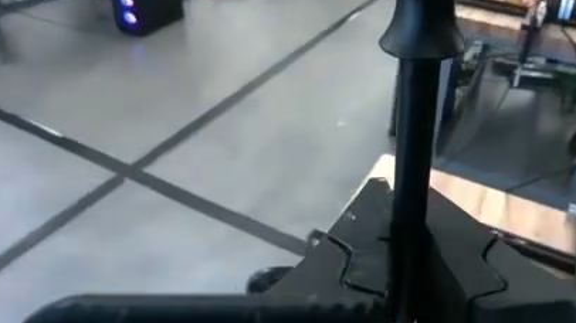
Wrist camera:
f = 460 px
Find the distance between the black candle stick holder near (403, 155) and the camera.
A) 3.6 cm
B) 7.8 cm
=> B
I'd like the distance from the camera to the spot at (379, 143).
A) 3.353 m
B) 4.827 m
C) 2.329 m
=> C
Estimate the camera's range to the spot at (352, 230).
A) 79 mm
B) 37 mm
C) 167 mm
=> A
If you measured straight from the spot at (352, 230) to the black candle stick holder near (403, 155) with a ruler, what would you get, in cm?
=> 1.6 cm
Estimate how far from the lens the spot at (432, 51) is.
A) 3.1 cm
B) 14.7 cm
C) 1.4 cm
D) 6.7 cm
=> D
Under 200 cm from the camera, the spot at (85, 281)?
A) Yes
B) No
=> A
